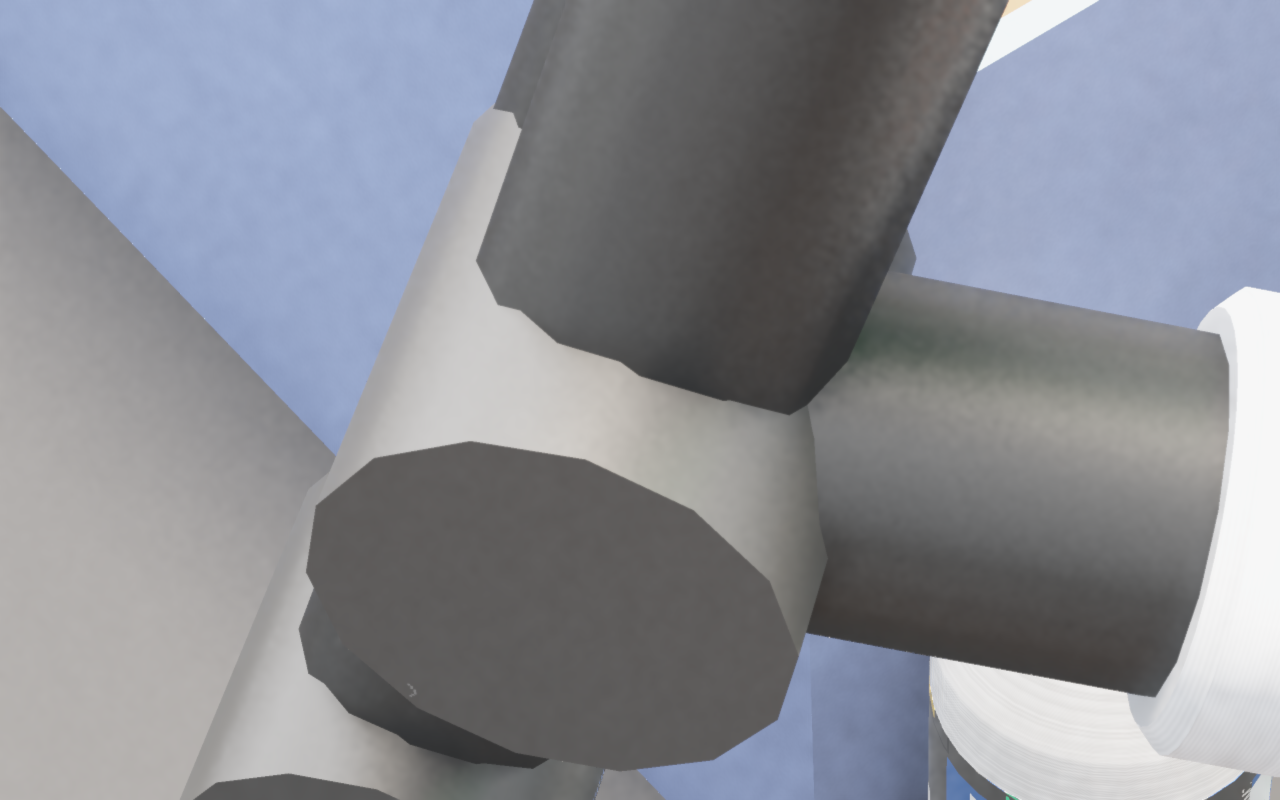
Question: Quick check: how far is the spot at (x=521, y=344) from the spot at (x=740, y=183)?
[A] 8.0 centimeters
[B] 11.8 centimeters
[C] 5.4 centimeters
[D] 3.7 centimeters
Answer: D

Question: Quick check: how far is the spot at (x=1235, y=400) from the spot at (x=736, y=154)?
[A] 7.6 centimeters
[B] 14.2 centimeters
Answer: A

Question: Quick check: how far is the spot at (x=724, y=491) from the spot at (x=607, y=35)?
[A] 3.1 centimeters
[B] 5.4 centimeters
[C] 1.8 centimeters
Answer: B

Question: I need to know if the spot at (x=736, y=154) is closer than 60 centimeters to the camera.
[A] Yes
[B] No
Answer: A

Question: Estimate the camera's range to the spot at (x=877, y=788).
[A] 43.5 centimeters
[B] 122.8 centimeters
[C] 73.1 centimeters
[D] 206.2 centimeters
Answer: C

